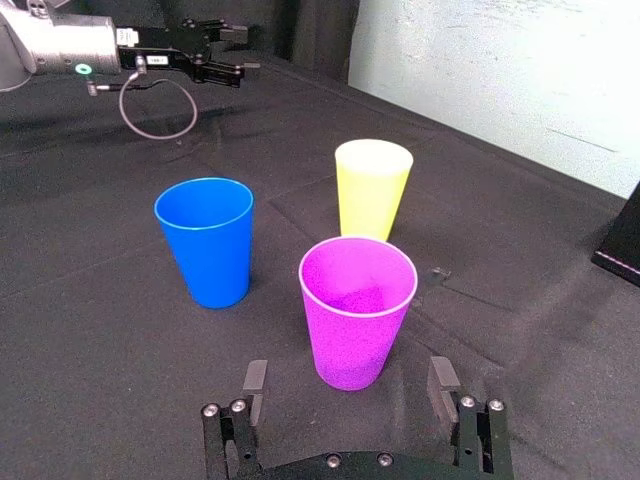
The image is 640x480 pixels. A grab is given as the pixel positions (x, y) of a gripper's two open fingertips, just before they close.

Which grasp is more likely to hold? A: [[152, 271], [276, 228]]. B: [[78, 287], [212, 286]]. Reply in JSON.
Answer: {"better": "A", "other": "slips"}

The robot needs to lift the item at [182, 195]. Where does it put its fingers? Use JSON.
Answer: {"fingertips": [[147, 247], [270, 227]]}

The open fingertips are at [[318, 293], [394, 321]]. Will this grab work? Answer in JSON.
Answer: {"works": false, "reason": "too_narrow"}

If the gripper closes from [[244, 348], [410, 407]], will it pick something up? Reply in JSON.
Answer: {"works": false, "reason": "slips"}

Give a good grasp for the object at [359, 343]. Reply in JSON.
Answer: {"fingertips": [[281, 299], [427, 319]]}

